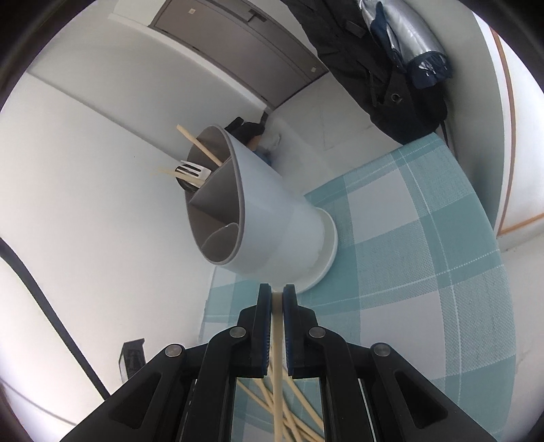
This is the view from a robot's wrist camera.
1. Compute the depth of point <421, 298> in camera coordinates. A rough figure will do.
about 135 millimeters
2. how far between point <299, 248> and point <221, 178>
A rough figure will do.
about 96 millimeters
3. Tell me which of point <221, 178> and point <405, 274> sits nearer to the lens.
point <405, 274>
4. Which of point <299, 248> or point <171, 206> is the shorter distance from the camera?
point <299, 248>
